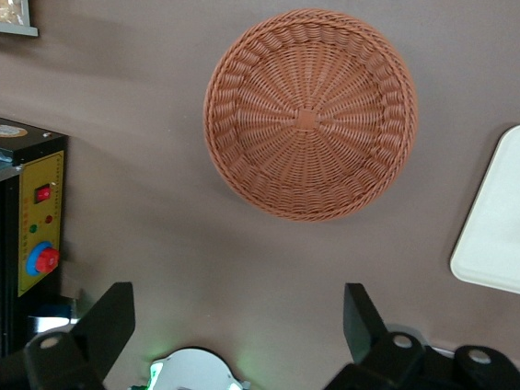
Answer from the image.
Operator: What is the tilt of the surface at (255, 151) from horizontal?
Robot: 2°
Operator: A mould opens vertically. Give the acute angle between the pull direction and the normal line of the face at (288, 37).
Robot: 56°
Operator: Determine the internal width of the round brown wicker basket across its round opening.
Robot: 11 inches
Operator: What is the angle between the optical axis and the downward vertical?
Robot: 22°
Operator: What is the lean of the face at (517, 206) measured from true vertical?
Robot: 90°
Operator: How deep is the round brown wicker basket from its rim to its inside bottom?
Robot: 2 inches
